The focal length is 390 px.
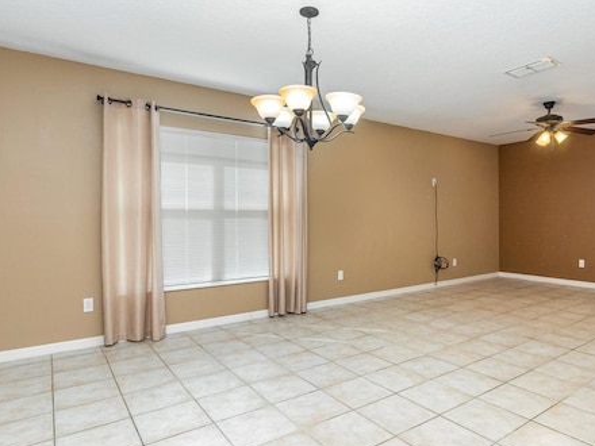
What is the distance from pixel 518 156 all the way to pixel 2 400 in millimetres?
7787

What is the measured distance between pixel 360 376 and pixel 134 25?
10.4ft

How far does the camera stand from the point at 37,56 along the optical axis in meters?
3.70

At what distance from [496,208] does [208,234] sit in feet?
18.8

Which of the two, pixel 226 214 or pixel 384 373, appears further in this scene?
pixel 226 214

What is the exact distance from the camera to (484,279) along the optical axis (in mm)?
7009

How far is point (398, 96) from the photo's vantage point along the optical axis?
4519mm

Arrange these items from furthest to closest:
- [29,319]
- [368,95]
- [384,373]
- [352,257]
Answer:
1. [352,257]
2. [368,95]
3. [29,319]
4. [384,373]

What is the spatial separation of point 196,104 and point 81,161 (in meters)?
1.26

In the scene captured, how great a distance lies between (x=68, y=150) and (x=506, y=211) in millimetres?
7043

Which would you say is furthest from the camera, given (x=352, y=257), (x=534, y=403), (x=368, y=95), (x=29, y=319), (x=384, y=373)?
(x=352, y=257)

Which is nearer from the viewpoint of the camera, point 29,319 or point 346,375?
point 346,375

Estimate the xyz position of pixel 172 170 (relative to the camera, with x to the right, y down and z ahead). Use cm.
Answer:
(-129, -55, 429)

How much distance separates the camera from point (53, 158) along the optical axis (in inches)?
148

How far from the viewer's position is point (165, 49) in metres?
3.48

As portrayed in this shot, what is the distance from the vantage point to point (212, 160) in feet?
14.7

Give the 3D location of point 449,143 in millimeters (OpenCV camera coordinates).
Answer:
(2700, -1397, 6568)

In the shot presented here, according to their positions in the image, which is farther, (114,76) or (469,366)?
(114,76)

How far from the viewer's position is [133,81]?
161 inches

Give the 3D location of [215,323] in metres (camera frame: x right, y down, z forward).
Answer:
(-0.88, 1.12, 4.47)

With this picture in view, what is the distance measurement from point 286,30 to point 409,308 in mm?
3643

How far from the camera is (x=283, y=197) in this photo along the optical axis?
4.72m

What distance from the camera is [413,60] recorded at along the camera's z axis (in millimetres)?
3470
